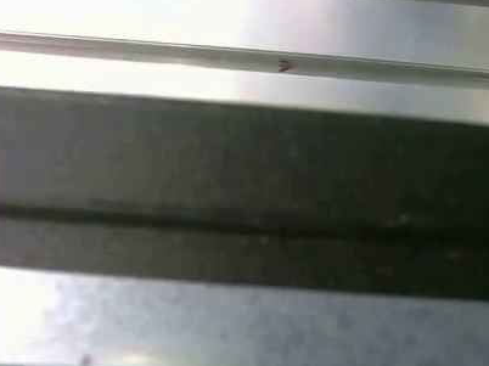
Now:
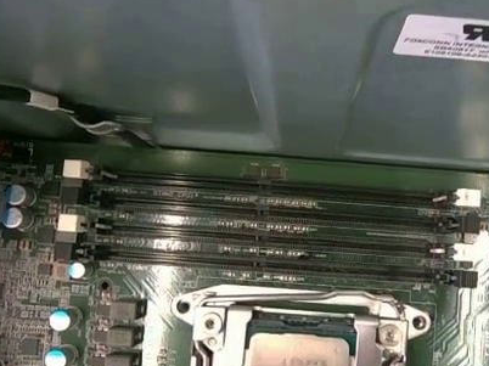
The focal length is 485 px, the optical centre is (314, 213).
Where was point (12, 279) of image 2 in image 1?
out of view
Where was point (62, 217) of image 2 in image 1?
hidden
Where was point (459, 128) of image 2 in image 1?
hidden
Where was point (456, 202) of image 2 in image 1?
hidden
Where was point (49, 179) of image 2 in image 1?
hidden
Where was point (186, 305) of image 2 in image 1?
out of view
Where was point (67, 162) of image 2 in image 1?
hidden
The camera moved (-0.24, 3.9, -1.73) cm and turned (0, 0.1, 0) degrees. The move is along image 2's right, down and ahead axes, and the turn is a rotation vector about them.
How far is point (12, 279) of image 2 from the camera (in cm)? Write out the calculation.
In image 1: out of view, so can't triangulate
Estimated depth: about 19.0 cm
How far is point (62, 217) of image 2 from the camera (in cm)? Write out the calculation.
In image 1: hidden, so can't triangulate
Estimated depth: about 17.5 cm
